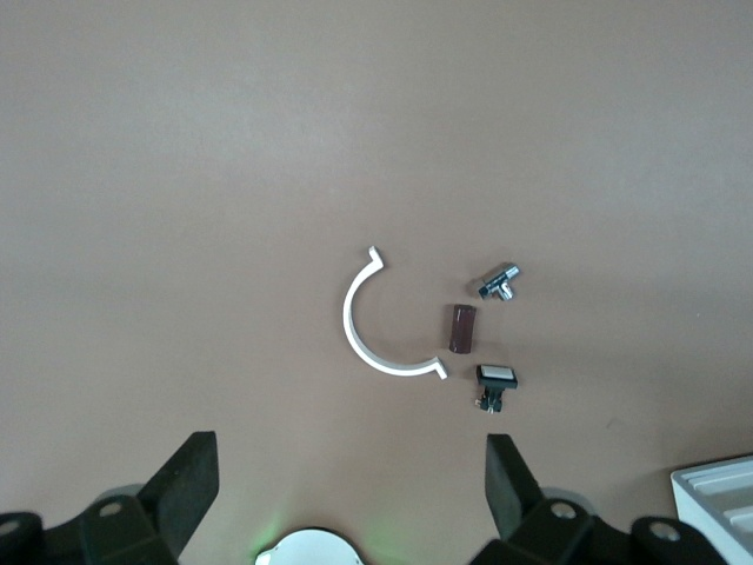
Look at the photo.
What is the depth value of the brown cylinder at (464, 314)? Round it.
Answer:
0.59 m
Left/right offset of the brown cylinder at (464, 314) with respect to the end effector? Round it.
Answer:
right: 0.12 m
